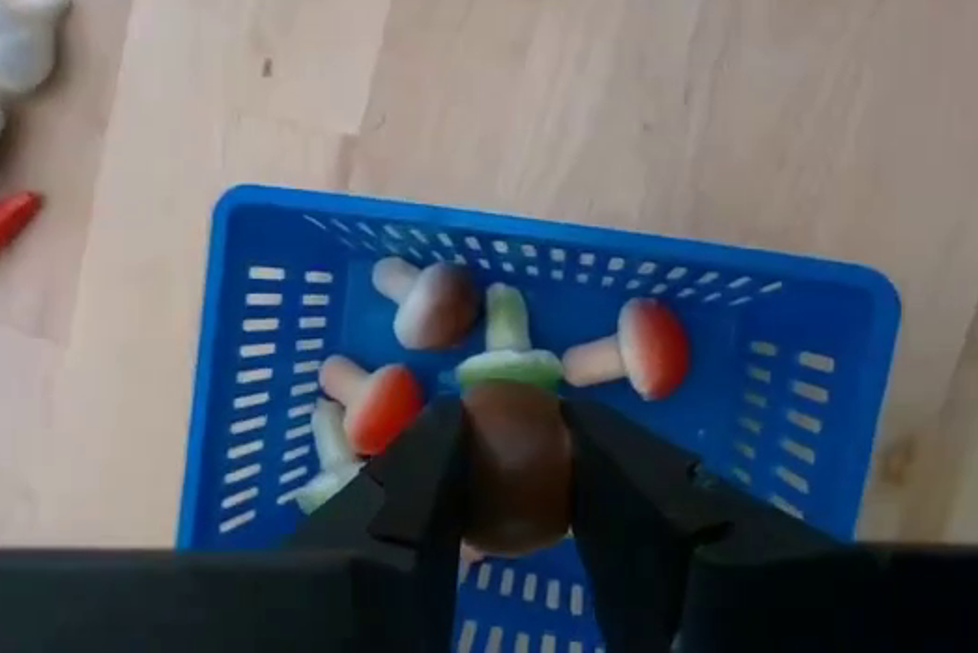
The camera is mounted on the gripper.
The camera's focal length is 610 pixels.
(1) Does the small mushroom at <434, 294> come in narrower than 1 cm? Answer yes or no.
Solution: No.
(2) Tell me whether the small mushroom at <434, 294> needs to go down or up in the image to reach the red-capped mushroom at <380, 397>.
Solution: Down.
